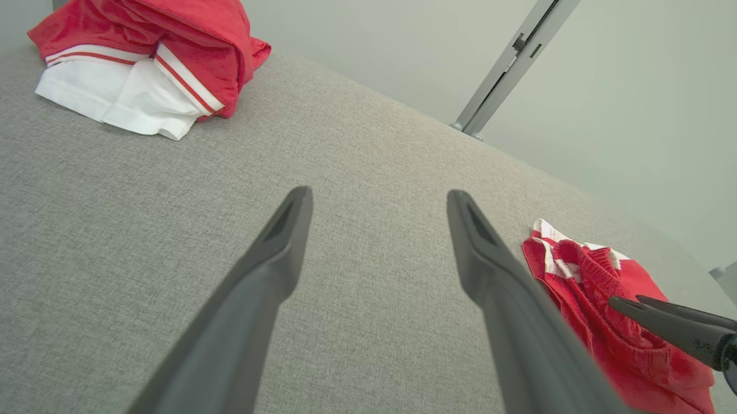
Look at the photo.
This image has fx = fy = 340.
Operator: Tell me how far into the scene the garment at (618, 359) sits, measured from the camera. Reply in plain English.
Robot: Close to 29.6 centimetres.
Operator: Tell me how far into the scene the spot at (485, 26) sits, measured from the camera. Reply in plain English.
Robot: Its depth is about 72.9 centimetres.
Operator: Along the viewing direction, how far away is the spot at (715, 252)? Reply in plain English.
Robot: The camera is 103.7 centimetres from the spot at (715, 252).
